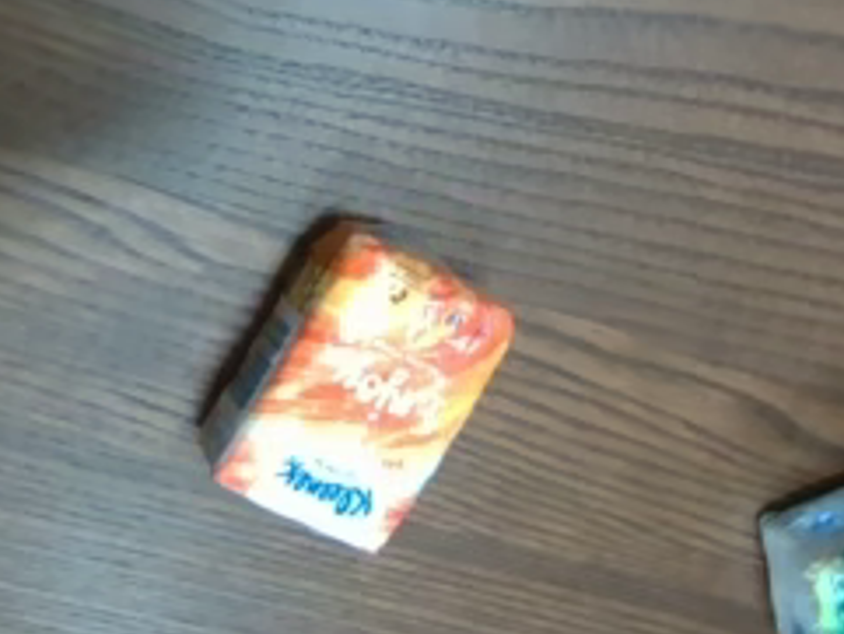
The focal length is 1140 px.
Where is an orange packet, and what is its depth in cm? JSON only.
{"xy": [376, 348], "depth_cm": 28.4}
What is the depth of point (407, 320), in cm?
28.3
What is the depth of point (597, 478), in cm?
34.2
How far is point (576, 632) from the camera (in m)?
0.359
